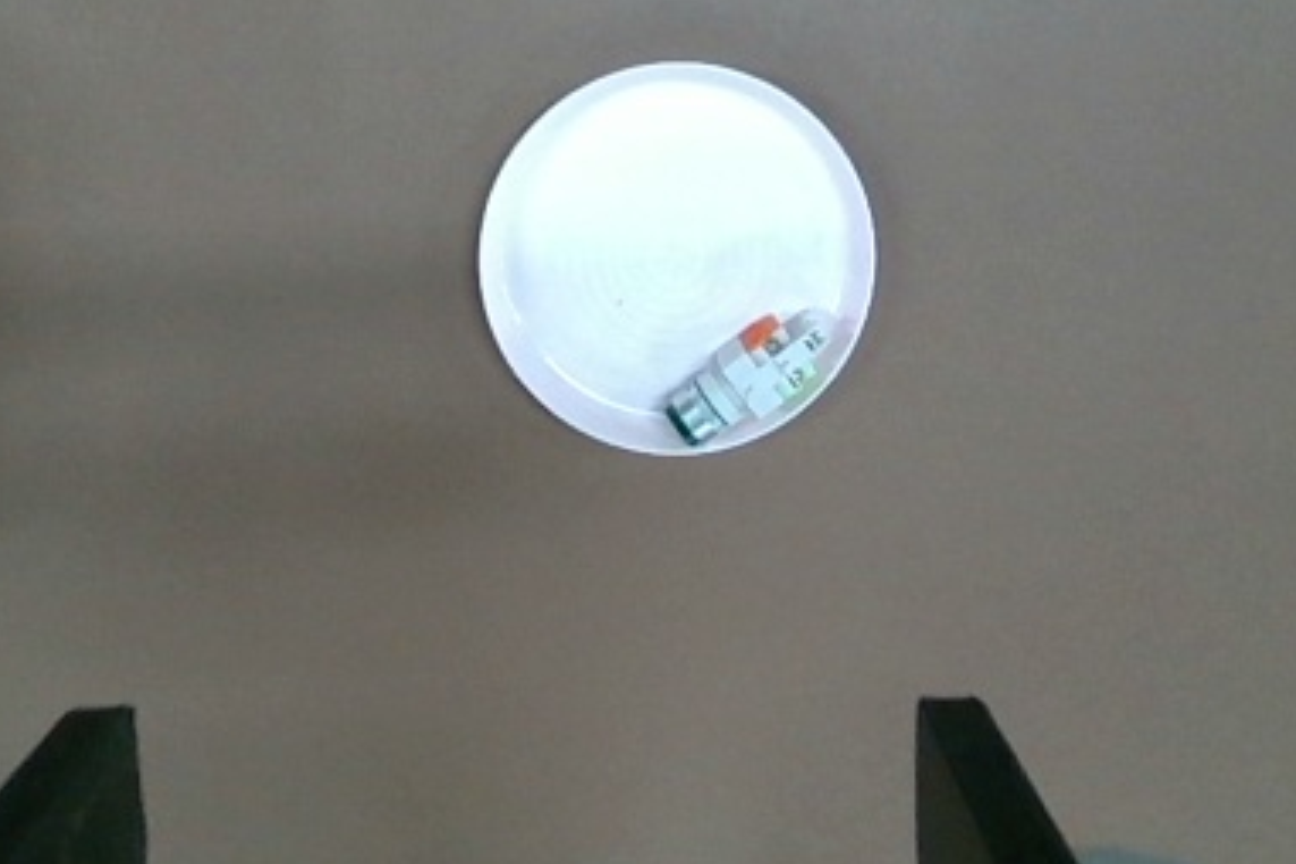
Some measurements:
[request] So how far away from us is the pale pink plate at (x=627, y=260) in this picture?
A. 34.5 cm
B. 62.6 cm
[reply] B
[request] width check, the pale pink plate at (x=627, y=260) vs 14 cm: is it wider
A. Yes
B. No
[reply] A
